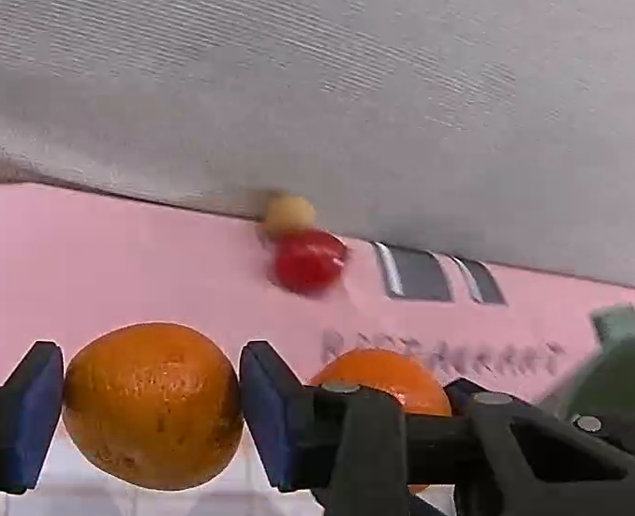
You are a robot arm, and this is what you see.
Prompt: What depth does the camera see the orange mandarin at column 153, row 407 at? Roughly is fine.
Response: 14 centimetres.

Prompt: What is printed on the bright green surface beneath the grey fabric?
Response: The surface is pink, not green; it has dark lettering and grey shapes.

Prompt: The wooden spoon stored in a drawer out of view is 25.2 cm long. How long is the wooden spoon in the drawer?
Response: The wooden spoon is 25.2 cm long.

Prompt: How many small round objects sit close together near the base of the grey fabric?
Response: Two.

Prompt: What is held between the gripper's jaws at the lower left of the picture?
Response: It is an orange citrus fruit.

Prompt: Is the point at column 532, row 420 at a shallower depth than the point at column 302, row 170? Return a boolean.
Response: True

